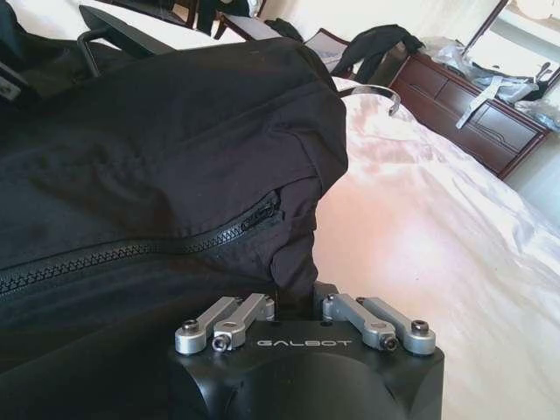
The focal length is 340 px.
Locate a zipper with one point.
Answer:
(175, 245)

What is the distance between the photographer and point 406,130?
1082 mm

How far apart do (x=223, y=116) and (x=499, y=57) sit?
331.6cm

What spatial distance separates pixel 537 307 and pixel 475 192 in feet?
1.471

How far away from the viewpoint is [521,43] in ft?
8.626

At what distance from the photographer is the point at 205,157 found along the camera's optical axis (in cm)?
22.5

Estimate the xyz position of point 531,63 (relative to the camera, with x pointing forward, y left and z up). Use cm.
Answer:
(260.9, -195.9, 114.3)

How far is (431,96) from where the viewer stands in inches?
105.64

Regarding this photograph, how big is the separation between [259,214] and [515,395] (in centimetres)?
27.0

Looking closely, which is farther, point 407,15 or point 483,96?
point 407,15

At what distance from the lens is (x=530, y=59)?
261.0 centimetres

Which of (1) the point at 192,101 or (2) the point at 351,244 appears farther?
(2) the point at 351,244

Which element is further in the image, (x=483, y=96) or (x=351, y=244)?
(x=483, y=96)

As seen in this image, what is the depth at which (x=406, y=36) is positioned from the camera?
8.410 ft

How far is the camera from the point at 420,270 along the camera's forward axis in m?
0.379

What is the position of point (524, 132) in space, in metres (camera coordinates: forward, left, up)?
(2.349, -1.717, 0.551)

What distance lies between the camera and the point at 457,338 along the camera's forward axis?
0.313m

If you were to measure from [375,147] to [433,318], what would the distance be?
1.444 feet
